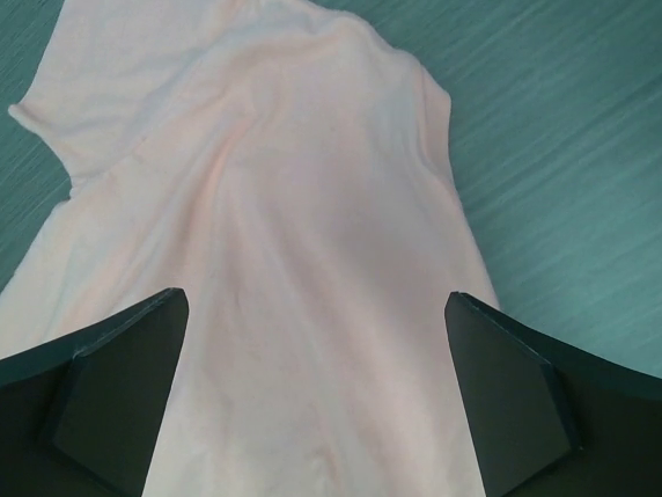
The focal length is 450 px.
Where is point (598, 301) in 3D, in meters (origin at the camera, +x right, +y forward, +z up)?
(0.166, 0.282, -0.033)

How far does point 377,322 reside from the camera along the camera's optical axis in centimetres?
31.6

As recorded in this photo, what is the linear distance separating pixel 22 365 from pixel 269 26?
0.315 meters

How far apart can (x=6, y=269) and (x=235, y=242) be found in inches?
9.16

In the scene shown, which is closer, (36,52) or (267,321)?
(267,321)

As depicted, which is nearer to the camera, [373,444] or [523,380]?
[523,380]

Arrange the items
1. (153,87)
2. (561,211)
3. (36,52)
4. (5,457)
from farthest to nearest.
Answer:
(36,52)
(153,87)
(561,211)
(5,457)

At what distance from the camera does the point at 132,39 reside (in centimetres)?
36.5

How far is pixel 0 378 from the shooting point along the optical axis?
0.074m

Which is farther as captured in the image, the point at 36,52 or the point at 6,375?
the point at 36,52

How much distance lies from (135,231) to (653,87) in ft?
1.226

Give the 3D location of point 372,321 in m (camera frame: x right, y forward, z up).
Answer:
(0.028, 0.317, -0.051)

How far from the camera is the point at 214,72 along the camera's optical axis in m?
0.346

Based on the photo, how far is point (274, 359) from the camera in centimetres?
33.5

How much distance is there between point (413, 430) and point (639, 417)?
269 millimetres

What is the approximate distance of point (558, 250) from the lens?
287 mm

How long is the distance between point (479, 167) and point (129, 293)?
287 millimetres

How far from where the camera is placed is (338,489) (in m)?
0.323

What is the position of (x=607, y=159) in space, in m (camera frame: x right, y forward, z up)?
(0.169, 0.280, 0.055)

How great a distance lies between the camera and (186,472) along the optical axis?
0.355 metres

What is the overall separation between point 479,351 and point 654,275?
0.715 feet

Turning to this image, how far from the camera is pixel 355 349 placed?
32.0cm

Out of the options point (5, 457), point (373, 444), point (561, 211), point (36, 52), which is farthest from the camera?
point (36, 52)
